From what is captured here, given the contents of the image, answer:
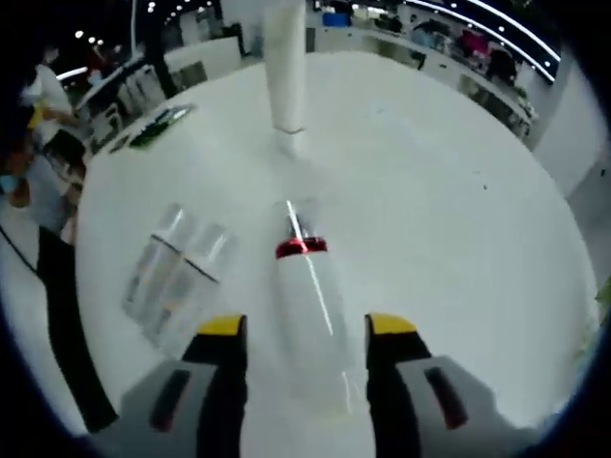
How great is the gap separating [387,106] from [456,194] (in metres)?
0.222

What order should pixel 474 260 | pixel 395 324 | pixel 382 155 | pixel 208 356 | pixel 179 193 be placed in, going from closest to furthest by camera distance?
pixel 208 356 < pixel 395 324 < pixel 474 260 < pixel 179 193 < pixel 382 155

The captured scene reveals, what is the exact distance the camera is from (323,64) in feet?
1.528

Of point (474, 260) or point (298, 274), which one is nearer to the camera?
point (298, 274)

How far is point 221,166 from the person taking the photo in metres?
0.232

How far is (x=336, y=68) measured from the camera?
444 mm

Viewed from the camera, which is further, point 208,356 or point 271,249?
point 271,249

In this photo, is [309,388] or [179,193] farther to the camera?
[179,193]

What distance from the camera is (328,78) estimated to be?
38.6 centimetres

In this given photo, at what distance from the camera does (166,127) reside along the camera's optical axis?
0.298m

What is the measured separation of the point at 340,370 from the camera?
125mm

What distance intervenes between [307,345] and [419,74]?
86.7cm

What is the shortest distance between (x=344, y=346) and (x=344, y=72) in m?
0.588

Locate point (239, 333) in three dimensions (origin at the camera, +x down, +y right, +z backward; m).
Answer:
(0.049, -0.031, -0.083)

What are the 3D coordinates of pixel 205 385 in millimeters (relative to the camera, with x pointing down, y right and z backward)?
(53, -34, -47)

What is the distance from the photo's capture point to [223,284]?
0.161 m

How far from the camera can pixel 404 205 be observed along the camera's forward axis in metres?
0.201

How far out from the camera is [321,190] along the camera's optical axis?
210 millimetres

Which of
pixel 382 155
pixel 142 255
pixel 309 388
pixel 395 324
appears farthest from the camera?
pixel 382 155

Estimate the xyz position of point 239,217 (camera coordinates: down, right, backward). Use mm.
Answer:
(-11, -66, -194)

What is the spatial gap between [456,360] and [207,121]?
0.484 metres

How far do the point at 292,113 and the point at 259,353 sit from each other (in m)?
0.226

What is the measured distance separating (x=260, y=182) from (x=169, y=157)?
0.178 metres
